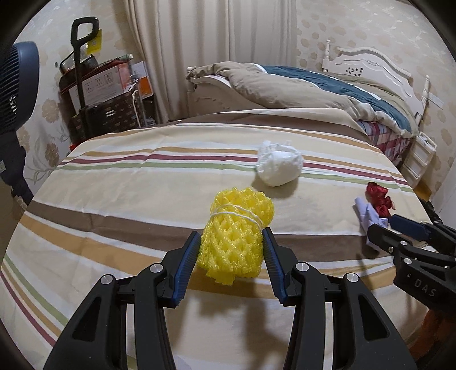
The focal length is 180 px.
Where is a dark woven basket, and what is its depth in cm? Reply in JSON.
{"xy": [119, 111], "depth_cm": 75.3}
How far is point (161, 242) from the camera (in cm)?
15.3
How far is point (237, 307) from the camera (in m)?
0.112
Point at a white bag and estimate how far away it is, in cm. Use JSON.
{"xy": [279, 163], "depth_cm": 18.0}
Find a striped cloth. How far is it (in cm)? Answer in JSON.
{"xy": [125, 199], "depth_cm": 19.2}
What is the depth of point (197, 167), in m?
0.233
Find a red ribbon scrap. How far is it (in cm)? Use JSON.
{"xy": [379, 204], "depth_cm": 16.3}
